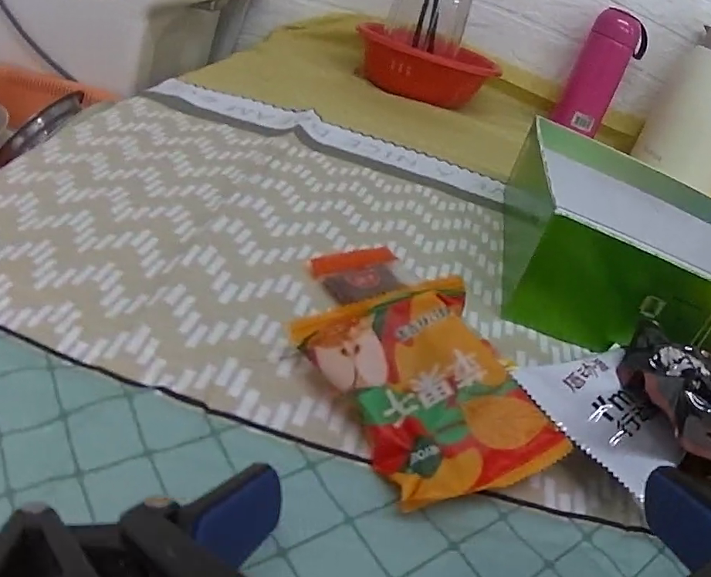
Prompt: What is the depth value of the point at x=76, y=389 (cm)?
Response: 19.5

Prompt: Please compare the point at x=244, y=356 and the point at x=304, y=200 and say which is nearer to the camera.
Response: point at x=244, y=356

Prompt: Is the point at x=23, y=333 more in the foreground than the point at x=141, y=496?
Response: no

